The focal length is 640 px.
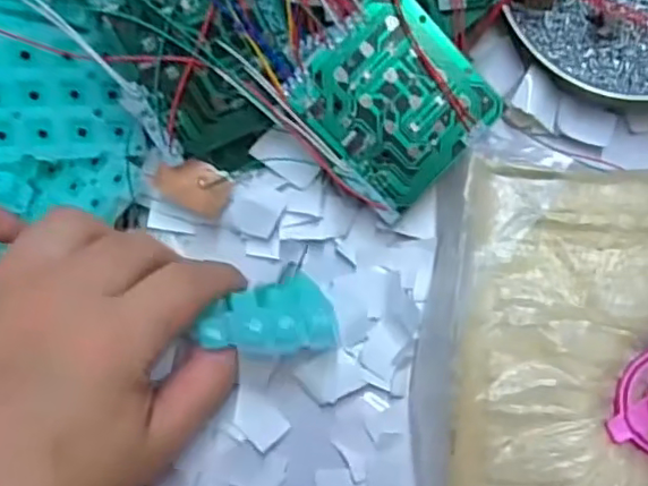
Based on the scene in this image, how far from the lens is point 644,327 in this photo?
257 millimetres

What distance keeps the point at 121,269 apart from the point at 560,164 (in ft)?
0.596

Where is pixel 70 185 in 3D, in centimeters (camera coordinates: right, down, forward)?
(-10.4, -2.3, 32.0)

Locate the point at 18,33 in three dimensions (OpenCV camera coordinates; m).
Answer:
(-0.113, -0.079, 0.299)

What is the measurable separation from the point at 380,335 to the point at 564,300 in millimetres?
87

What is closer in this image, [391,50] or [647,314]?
[647,314]

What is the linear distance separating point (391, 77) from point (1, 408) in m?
0.187

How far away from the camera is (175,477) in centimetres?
30.7

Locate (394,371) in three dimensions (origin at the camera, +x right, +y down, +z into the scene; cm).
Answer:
(3.4, 5.9, 29.3)

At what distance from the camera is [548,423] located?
258mm

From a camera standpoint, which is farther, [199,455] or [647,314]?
[199,455]

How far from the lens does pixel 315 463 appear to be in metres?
0.300

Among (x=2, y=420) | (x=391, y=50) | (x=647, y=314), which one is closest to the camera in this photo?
(x=2, y=420)

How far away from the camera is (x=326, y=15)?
0.286m

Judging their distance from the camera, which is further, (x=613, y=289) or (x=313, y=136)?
(x=313, y=136)

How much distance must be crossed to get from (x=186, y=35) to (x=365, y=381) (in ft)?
0.528

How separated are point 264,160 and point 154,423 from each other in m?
0.126

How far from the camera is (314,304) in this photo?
28.5cm

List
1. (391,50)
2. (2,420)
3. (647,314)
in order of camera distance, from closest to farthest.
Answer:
(2,420) → (647,314) → (391,50)

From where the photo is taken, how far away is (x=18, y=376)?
0.227 metres

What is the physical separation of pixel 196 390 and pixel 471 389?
0.110 metres

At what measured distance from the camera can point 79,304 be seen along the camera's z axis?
0.791 ft

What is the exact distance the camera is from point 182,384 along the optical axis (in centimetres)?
26.2
